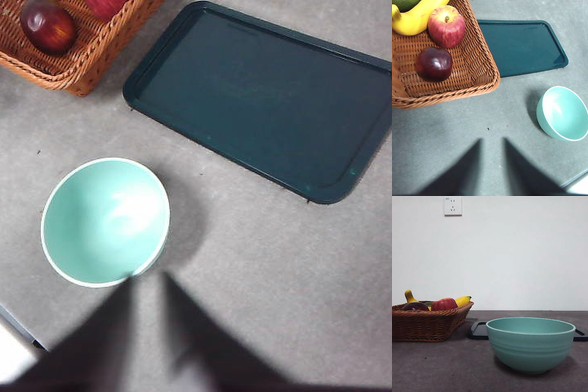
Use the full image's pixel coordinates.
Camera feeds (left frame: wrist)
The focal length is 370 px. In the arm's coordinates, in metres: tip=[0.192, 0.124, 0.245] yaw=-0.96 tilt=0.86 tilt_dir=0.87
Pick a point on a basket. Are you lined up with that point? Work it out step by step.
Basket: pixel (65, 80)
Where the gripper would land if it went straight down: (220, 339)
Gap right in the picture ~ -0.132 m
Gap up in the picture ~ 0.250 m
Picture right, in the arm's axes = (cos(yaw), sin(yaw)) = (cos(-0.96), sin(-0.96)) = (0.574, -0.819)
Picture up, in the arm's axes = (-sin(yaw), cos(yaw)) = (0.819, 0.574)
Move = gap right * picture right + gap up * picture up = -0.132 * (0.574, -0.819) + 0.250 * (0.819, 0.574) = (0.129, 0.252) m
New position = tip + move = (0.192, 0.124) + (0.129, 0.252) = (0.321, 0.376) m
Length of the move = sqrt(0.129**2 + 0.252**2) = 0.283 m
Lined up (within 0.02 m)? 0.283 >= 0.02, so no
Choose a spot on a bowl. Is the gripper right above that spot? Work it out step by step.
Bowl: pixel (105, 221)
Where the gripper would land if it went straight down: (220, 339)
Gap right in the picture ~ -0.106 m
Gap up in the picture ~ 0.113 m
Picture right, in the arm's axes = (cos(yaw), sin(yaw)) = (cos(-0.96), sin(-0.96)) = (0.574, -0.819)
Picture up, in the arm's axes = (-sin(yaw), cos(yaw)) = (0.819, 0.574)
Move = gap right * picture right + gap up * picture up = -0.106 * (0.574, -0.819) + 0.113 * (0.819, 0.574) = (0.032, 0.152) m
New position = tip + move = (0.192, 0.124) + (0.032, 0.152) = (0.224, 0.276) m
Length of the move = sqrt(0.032**2 + 0.152**2) = 0.155 m
Lined up (within 0.02 m)? 0.155 >= 0.02, so no
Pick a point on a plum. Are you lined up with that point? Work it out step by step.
Plum: pixel (48, 27)
Where the gripper would land if it went straight down: (220, 339)
Gap right in the picture ~ -0.166 m
Gap up in the picture ~ 0.343 m
Picture right, in the arm's axes = (cos(yaw), sin(yaw)) = (cos(-0.96), sin(-0.96)) = (0.574, -0.819)
Picture up, in the arm's axes = (-sin(yaw), cos(yaw)) = (0.819, 0.574)
Move = gap right * picture right + gap up * picture up = -0.166 * (0.574, -0.819) + 0.343 * (0.819, 0.574) = (0.186, 0.333) m
New position = tip + move = (0.192, 0.124) + (0.186, 0.333) = (0.378, 0.457) m
Length of the move = sqrt(0.186**2 + 0.333**2) = 0.381 m
Lined up (within 0.02 m)? 0.381 >= 0.02, so no
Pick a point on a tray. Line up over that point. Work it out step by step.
Tray: pixel (263, 98)
Where the gripper would land if it went straight down: (220, 339)
Gap right in the picture ~ 0.066 m
Gap up in the picture ~ 0.235 m
Picture right, in the arm's axes = (cos(yaw), sin(yaw)) = (cos(-0.96), sin(-0.96)) = (0.574, -0.819)
Picture up, in the arm's axes = (-sin(yaw), cos(yaw)) = (0.819, 0.574)
Move = gap right * picture right + gap up * picture up = 0.066 * (0.574, -0.819) + 0.235 * (0.819, 0.574) = (0.230, 0.081) m
New position = tip + move = (0.192, 0.124) + (0.230, 0.081) = (0.422, 0.205) m
Length of the move = sqrt(0.230**2 + 0.081**2) = 0.244 m
Lined up before moving (within 0.02 m)? 0.244 >= 0.02, so no
